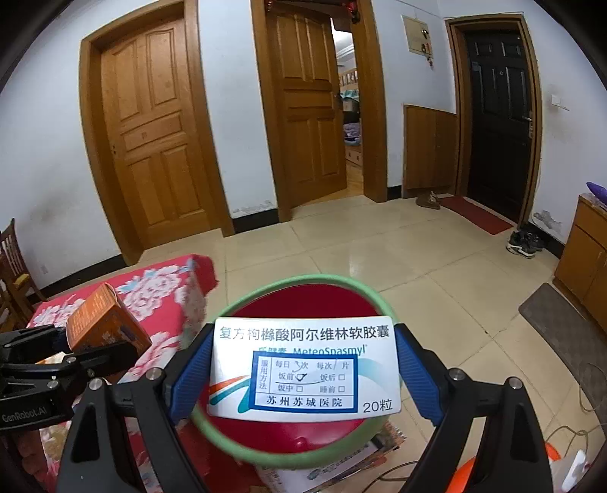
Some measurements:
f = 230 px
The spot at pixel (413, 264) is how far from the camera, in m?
Roughly 1.182m.

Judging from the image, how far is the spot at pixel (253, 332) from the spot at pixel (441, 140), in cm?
Roughly 241.9cm.

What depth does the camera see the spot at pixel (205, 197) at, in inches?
Roughly 65.4in.

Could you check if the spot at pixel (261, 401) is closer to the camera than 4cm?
Nope.

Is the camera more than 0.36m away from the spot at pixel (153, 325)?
Nope.

